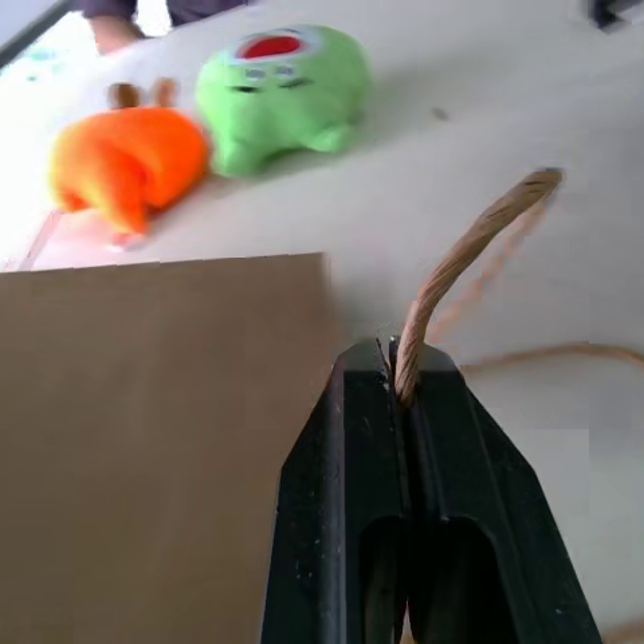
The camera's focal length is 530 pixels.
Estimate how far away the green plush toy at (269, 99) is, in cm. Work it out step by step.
True span ≈ 9.4 cm
Opposite edges: (204, 115), (367, 77)
Span in the image = √((367 - 204)² + (115 - 77)²) = 167 px
Depth = focal length · true span / span in the image = 530 · 9.4 / 167 = 29.8 cm
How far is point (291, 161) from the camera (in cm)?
29.8
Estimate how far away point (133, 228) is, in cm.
28.4
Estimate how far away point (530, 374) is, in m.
0.161
